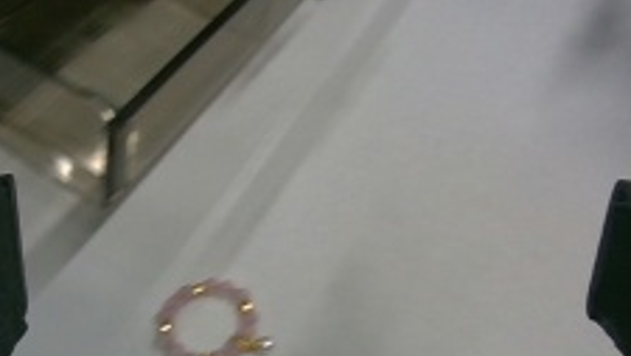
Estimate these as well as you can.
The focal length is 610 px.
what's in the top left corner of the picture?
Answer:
it's a see-through box or drawer with a dark edge.
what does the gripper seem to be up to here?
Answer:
it looks like it's getting ready to pick up a beaded bracelet, maybe to put it in the clear box.
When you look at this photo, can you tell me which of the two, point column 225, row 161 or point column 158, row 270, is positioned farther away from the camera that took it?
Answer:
Point column 225, row 161.
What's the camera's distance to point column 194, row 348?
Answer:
About 162 millimeters.
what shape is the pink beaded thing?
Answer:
it's a round loop, like a ring.
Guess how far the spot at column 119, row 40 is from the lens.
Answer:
About 229 millimeters.
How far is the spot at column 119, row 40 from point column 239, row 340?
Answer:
About 129 millimeters.
